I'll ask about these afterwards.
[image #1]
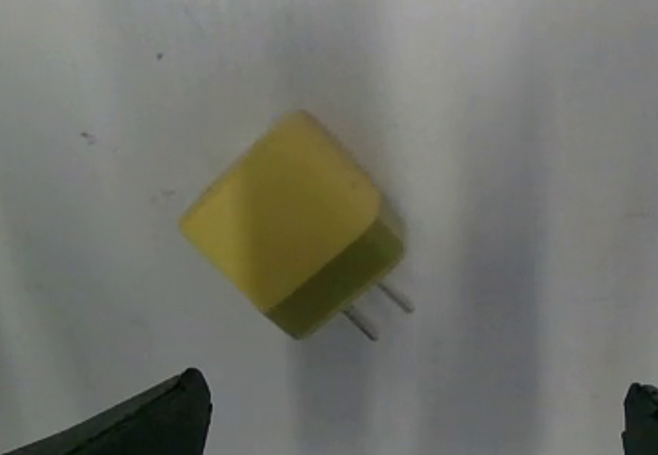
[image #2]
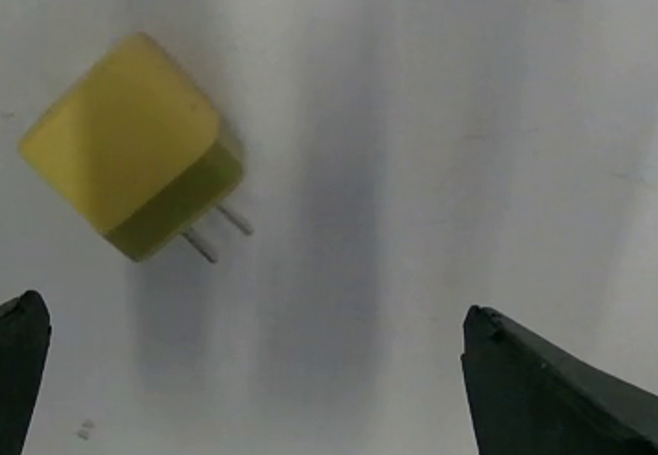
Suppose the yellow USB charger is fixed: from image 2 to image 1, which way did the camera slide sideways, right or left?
left
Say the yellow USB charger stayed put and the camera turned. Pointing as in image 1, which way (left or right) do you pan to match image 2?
right
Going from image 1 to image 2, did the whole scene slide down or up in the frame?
up
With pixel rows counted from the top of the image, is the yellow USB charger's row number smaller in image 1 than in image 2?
no
